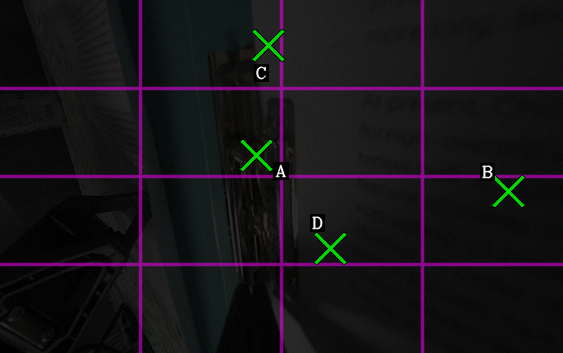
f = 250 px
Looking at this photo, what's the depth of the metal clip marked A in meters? 0.077 metres.
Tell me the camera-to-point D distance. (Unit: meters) 0.071 metres.
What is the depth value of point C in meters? 0.059 metres.
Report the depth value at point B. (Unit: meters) 0.046 metres.
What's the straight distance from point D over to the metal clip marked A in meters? 0.033 metres.
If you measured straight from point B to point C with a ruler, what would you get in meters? 0.054 metres.
